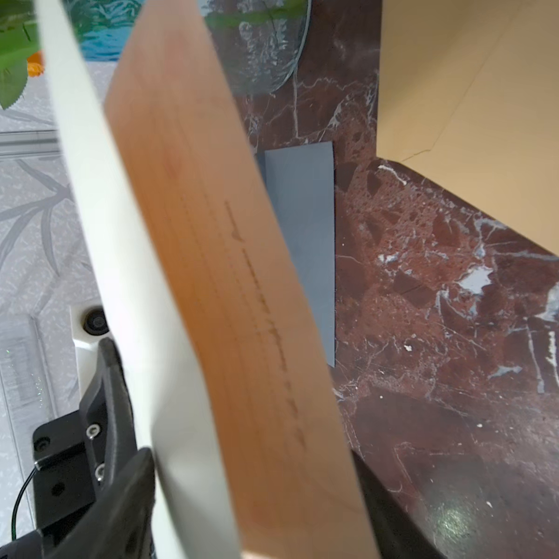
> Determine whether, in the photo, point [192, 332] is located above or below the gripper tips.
above
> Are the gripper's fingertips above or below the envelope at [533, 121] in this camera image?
below
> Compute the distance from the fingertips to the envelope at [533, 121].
0.208 metres
